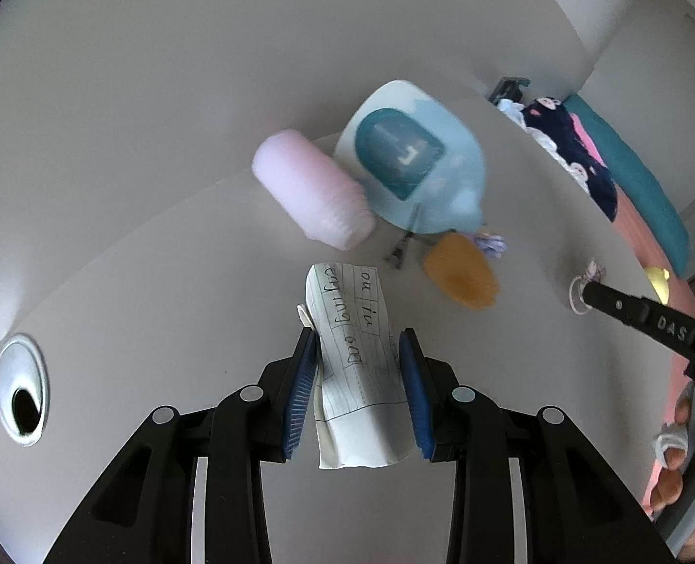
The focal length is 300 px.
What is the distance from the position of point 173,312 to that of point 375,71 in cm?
22.0

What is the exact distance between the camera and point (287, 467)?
119 mm

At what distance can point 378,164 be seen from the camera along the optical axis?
181 millimetres

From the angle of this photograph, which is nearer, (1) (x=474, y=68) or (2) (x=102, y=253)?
(2) (x=102, y=253)

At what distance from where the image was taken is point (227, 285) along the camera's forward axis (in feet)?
0.49

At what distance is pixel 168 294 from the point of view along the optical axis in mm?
139

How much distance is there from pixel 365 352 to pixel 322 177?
93mm

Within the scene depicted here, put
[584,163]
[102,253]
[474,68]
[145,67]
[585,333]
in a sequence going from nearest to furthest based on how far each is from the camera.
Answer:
[145,67] → [102,253] → [585,333] → [474,68] → [584,163]

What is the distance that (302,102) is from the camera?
6.94 inches

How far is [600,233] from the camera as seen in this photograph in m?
0.28

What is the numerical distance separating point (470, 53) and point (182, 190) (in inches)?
12.69

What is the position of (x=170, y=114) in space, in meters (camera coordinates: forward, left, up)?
(0.116, 0.093, 0.085)

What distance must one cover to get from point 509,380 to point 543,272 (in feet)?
0.35

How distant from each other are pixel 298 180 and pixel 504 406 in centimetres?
17.7

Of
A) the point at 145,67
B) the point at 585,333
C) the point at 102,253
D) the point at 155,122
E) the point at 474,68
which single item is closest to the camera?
the point at 145,67

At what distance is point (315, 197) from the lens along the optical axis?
0.14m

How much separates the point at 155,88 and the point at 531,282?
0.27 m

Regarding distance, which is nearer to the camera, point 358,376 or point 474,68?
point 358,376

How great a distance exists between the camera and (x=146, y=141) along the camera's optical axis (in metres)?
0.12

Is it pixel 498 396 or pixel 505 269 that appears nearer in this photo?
pixel 498 396

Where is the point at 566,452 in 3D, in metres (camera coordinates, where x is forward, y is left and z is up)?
(0.052, -0.056, -0.045)

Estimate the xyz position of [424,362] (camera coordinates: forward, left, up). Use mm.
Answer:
(98, -26, -28)

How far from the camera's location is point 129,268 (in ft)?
0.45
